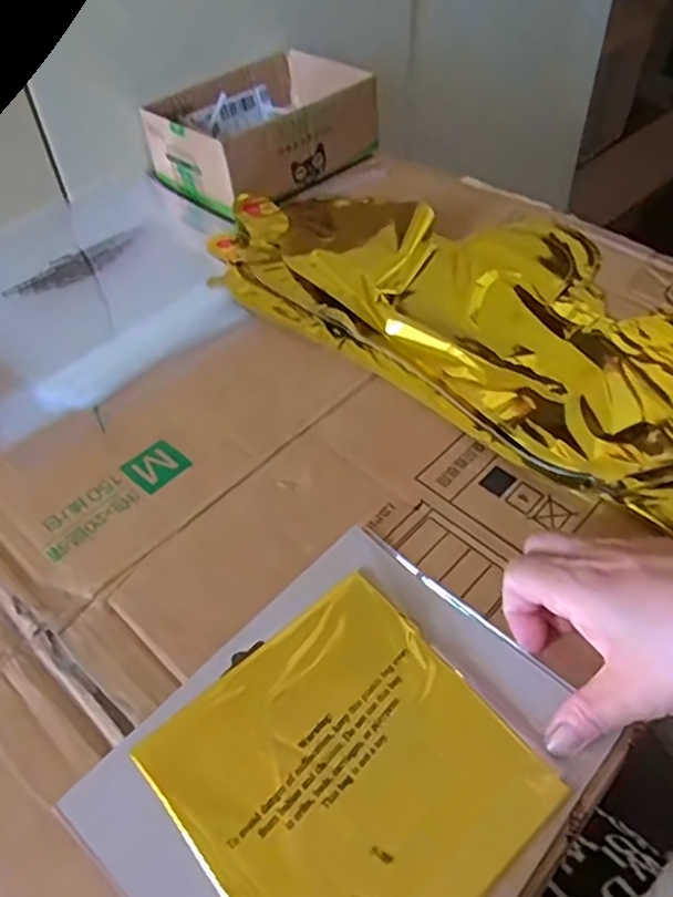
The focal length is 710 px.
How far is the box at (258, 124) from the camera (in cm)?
66.1
